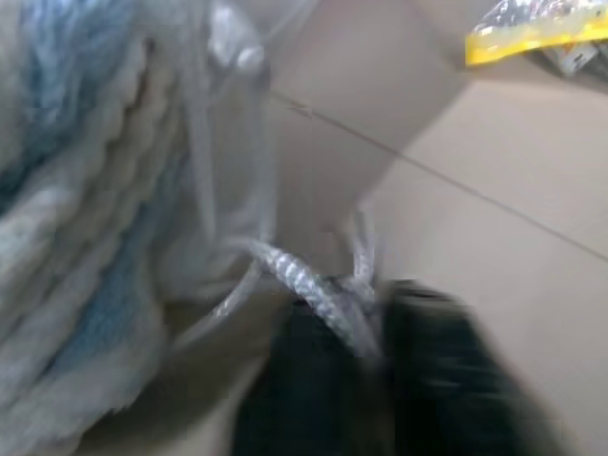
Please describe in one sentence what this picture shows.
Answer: A dark gripper pinches a twisted piece of clear plastic beside fluffy blue and cream fabric, above a pale tiled floor with a shiny, yellow-edged package in the upper right corner.
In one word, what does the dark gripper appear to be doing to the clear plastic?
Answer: Grasping
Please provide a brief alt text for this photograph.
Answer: Gripper holding a clear plastic bag
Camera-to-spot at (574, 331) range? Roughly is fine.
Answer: around 0.11 metres
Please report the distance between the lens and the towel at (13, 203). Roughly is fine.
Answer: around 0.06 metres
